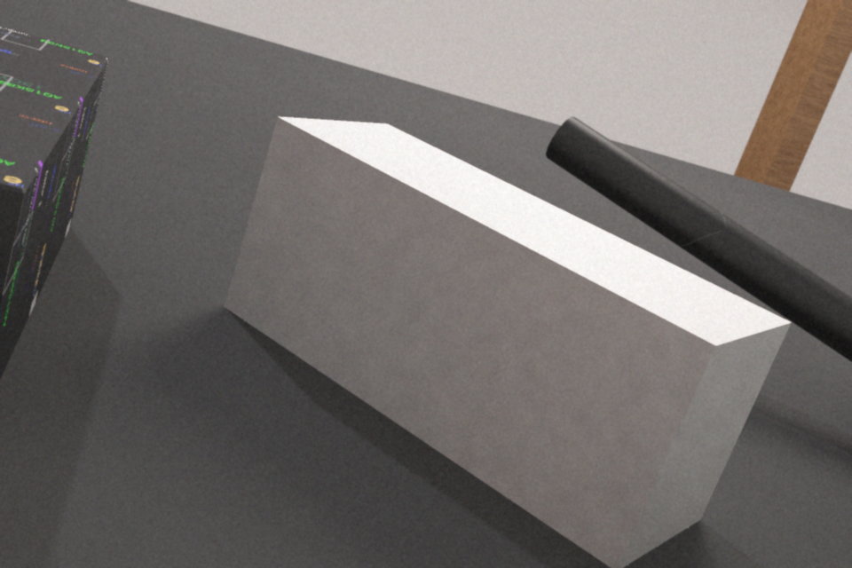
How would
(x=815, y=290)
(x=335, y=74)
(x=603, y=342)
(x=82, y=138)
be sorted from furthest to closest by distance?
(x=335, y=74) > (x=815, y=290) > (x=82, y=138) > (x=603, y=342)

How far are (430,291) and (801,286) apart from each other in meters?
0.200

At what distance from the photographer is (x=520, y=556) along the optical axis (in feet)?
0.945

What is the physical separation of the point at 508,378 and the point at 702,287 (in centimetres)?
6.4

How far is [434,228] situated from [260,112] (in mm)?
371

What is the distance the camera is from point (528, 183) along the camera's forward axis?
0.726m

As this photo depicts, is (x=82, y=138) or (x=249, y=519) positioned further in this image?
(x=82, y=138)

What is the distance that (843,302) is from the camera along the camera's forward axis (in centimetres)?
45.2

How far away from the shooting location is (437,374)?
0.327m

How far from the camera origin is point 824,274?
756 millimetres

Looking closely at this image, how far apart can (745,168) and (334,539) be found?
5.216ft

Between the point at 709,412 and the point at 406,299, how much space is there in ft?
0.306

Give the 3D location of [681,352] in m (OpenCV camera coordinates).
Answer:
(0.064, 0.017, 0.281)

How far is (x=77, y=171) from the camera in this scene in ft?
1.210

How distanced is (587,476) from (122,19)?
618mm

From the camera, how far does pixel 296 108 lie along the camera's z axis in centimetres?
71.2

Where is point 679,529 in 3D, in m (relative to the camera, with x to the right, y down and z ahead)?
(0.074, 0.072, 0.328)

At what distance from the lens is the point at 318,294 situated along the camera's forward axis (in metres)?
0.352

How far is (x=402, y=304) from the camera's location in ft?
1.092

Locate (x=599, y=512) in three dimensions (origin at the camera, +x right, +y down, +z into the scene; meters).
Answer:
(0.046, 0.061, 0.298)

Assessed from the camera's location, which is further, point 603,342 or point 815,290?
point 815,290

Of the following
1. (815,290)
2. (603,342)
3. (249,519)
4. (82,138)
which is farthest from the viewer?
(815,290)

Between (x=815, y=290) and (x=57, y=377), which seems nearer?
(x=57, y=377)
